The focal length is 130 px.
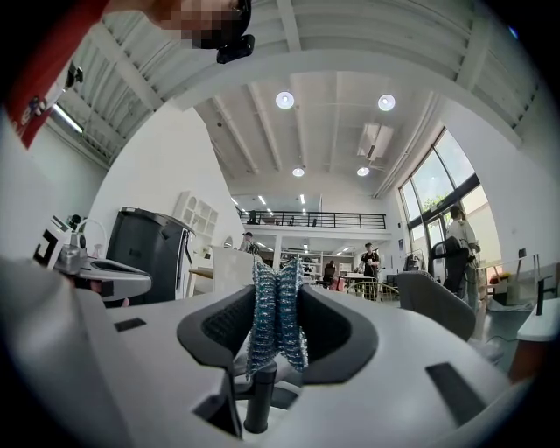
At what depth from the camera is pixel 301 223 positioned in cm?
543.1

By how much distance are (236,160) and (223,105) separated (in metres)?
2.307

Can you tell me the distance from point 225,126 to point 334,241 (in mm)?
5917

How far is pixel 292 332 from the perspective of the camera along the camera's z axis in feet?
0.253

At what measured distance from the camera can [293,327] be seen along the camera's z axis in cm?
7.9

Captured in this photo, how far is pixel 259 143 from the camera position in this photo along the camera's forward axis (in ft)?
14.591

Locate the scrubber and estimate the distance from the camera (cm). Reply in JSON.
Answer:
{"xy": [281, 324], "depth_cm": 8.0}

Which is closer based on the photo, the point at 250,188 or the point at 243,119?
the point at 243,119

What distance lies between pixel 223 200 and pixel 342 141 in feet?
13.875

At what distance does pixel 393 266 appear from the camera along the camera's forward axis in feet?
13.131

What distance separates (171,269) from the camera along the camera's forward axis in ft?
2.718

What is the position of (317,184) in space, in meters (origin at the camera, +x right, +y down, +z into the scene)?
(1.500, -1.668, 5.355)

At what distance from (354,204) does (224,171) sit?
5.814m

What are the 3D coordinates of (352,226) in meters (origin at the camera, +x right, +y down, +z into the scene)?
(2.764, 0.100, 4.826)

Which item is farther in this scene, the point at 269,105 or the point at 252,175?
the point at 252,175

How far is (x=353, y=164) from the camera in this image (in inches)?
178.87

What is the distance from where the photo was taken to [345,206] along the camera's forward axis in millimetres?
5035

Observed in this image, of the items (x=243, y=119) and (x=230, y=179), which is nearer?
(x=243, y=119)
